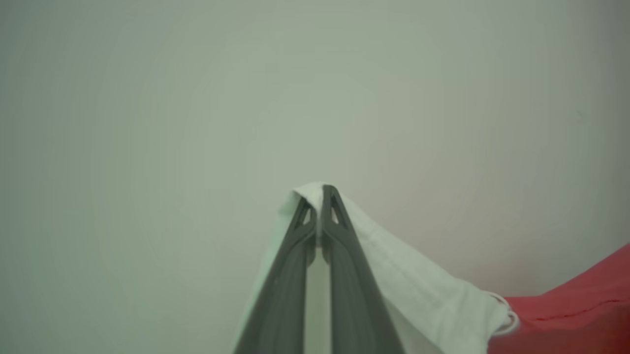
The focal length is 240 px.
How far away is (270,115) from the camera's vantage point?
317 millimetres

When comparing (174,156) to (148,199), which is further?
(174,156)

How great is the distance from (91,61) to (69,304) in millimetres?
270

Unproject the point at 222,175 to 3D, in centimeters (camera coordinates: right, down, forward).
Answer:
(-11.8, -1.5, 30.6)

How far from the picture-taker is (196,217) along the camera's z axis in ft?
0.830

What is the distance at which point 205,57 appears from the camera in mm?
293

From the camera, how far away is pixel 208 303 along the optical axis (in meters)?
0.245

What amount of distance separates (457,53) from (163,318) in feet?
1.717

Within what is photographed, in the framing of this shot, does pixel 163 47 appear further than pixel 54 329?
Yes

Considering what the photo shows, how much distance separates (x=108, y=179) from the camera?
238mm

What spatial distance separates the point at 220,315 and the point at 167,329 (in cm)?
5.2

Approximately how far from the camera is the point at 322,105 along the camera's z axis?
0.327 meters

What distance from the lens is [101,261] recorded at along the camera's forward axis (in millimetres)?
217

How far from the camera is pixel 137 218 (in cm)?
22.6

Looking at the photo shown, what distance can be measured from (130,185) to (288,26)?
26.9 cm

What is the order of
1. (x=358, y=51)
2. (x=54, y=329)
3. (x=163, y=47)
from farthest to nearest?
(x=358, y=51) > (x=163, y=47) > (x=54, y=329)

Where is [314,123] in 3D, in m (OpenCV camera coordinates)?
(0.000, -0.088, 0.327)
